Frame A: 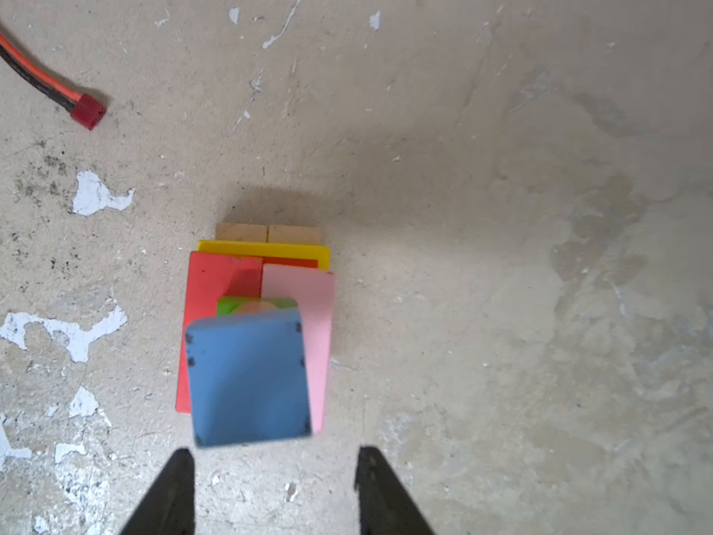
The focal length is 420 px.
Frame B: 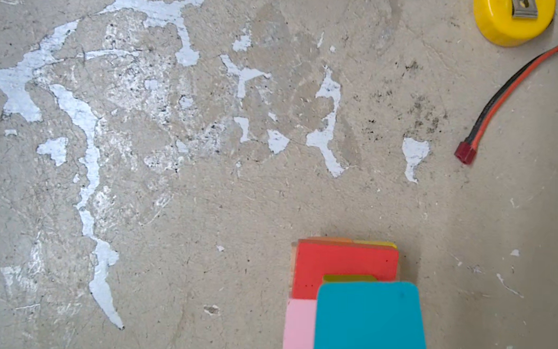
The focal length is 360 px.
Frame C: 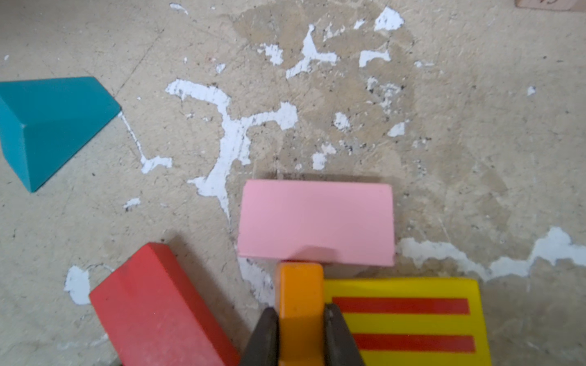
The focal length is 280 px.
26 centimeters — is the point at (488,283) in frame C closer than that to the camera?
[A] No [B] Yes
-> B
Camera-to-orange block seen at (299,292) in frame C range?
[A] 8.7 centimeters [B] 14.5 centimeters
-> A
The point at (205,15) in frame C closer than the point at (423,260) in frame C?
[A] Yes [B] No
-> B
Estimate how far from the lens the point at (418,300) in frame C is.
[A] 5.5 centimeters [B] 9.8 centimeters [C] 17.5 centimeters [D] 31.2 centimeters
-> B
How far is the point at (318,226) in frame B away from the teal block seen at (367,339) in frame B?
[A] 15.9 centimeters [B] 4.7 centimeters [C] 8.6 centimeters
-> A
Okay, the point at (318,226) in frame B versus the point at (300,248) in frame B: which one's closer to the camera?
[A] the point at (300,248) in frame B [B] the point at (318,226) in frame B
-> A
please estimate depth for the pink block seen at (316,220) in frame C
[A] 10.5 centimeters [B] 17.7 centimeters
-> A
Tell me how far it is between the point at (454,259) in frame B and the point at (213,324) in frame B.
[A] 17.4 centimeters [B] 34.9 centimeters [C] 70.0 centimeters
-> A
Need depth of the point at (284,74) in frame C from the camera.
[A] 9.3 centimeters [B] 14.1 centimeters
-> B
